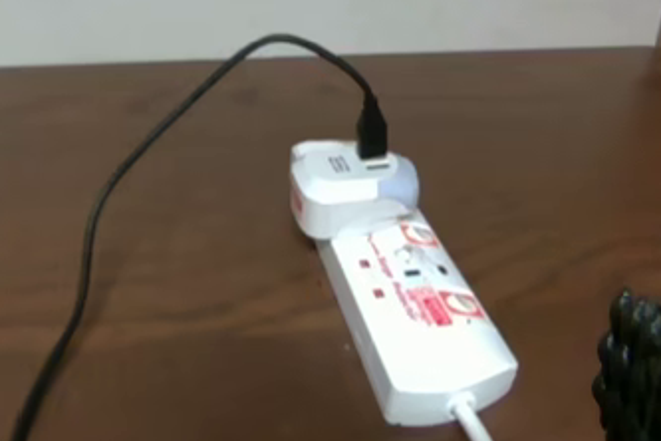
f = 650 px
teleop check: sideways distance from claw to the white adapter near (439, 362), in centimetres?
right 7.5
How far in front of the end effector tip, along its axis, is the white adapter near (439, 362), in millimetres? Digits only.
146
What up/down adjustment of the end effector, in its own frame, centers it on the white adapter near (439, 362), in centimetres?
down 13.5
